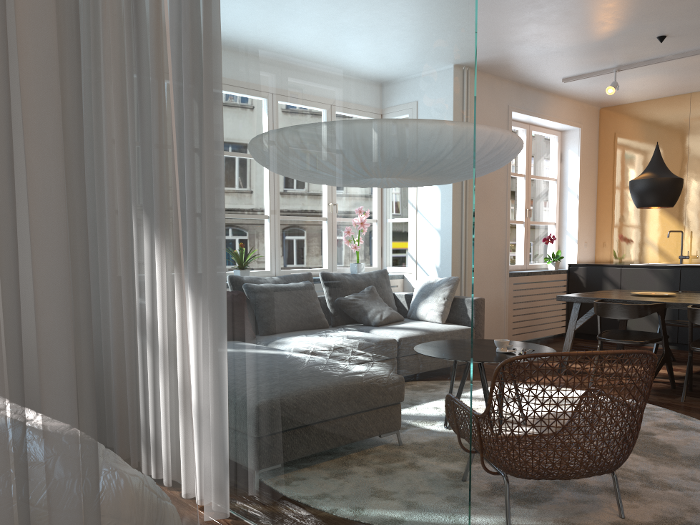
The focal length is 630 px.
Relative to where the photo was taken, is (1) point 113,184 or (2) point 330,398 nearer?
(1) point 113,184

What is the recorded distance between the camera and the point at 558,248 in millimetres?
7840

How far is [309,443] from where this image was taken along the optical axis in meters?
2.16

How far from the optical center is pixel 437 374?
1728 millimetres

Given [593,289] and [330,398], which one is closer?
[330,398]

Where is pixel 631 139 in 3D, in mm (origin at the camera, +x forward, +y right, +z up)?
(7649, 3368, 1460)

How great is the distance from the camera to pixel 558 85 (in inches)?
269

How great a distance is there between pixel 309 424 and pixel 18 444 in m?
1.35

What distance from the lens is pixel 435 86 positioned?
1.72 metres

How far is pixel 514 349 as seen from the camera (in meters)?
3.81

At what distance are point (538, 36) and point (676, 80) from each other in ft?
7.55

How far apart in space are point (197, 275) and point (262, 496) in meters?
0.90

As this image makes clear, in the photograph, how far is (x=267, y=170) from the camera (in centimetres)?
231

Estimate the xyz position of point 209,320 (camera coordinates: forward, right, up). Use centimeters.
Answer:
(237, -53, -22)

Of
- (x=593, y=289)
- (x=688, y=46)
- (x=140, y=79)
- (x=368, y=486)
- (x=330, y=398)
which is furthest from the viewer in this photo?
(x=593, y=289)

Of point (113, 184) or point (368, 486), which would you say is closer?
point (113, 184)

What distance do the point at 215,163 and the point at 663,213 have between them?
21.3 feet

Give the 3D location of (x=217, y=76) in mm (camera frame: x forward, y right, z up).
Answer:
(2386, -489, 682)

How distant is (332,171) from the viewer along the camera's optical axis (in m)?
2.04

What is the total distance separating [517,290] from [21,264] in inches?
252

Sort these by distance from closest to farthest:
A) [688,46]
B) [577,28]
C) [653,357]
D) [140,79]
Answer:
[140,79]
[653,357]
[577,28]
[688,46]

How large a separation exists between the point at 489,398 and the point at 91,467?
5.49ft

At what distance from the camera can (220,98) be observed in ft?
7.84
